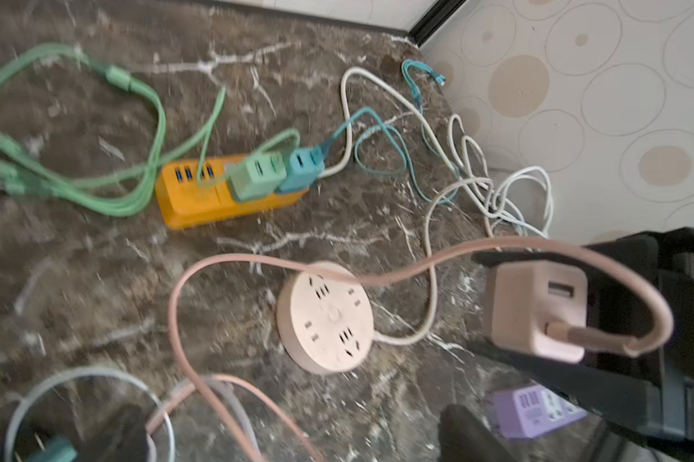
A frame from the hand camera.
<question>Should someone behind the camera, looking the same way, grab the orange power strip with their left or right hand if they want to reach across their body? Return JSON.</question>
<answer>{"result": "right"}</answer>
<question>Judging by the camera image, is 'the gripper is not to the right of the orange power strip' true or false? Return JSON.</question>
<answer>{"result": "false"}</answer>
